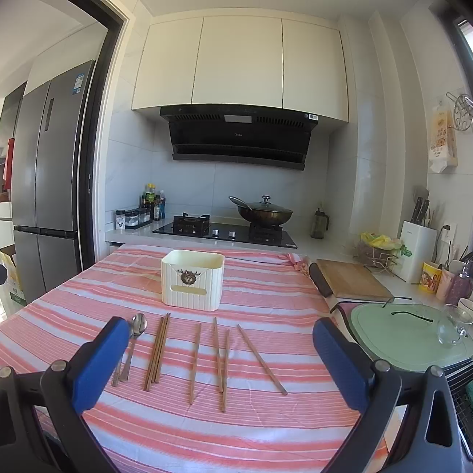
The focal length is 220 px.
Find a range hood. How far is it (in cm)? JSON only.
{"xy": [206, 132], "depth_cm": 125.9}
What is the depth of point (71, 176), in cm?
97.8
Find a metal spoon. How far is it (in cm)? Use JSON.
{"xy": [139, 321], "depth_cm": 47.9}
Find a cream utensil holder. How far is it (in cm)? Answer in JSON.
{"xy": [192, 276], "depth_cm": 56.1}
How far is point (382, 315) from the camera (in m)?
0.44
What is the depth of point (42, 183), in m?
1.03
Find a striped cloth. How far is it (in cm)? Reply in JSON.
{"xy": [267, 430], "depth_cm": 24.8}
